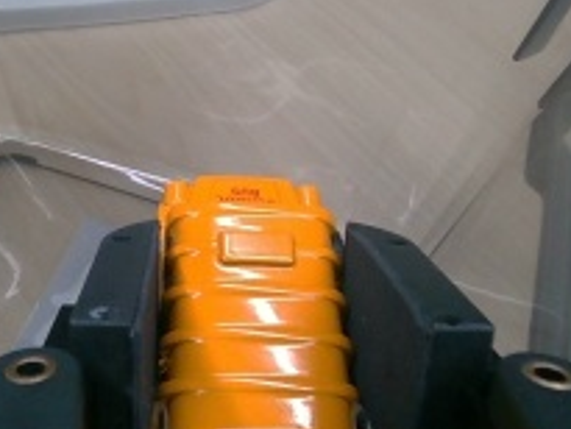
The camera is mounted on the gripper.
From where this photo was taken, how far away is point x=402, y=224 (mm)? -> It's 262 mm away.
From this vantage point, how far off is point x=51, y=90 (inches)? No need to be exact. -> Depth: 11 in.
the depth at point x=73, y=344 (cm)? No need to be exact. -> I'd estimate 7 cm.
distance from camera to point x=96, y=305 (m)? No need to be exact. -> Maybe 0.07 m.
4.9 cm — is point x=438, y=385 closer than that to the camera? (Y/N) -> N
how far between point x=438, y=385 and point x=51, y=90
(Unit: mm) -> Roughly 255 mm.
